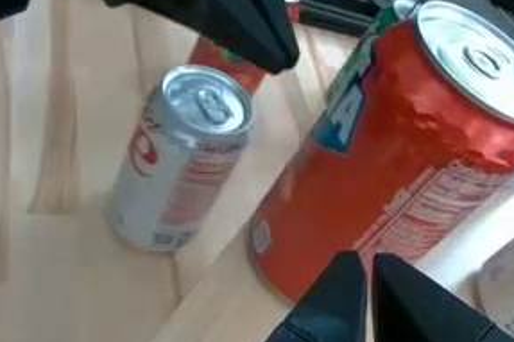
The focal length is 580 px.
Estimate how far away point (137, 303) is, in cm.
36.8
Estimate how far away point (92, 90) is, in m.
0.46
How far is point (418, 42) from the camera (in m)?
0.18
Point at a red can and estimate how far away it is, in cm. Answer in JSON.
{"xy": [421, 135], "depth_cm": 17.5}
